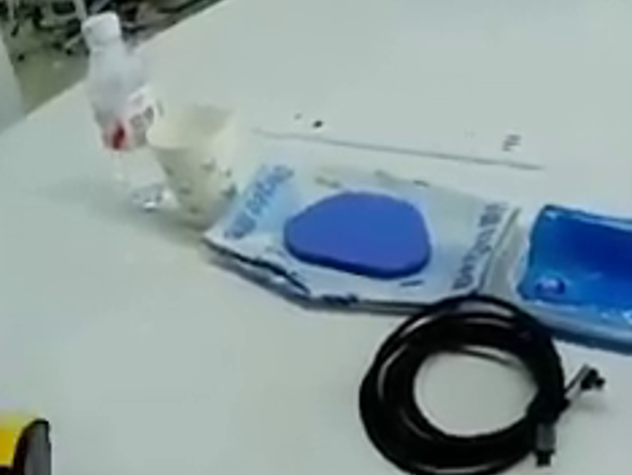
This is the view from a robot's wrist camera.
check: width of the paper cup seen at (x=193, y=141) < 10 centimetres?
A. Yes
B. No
A. Yes
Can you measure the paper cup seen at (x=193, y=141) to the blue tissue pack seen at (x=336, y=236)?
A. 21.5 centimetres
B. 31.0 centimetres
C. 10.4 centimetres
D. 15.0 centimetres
D. 15.0 centimetres
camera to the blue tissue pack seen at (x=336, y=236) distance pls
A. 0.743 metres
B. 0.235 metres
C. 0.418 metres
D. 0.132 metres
C. 0.418 metres
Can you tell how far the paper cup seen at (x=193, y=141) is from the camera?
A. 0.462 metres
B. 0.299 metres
A. 0.462 metres
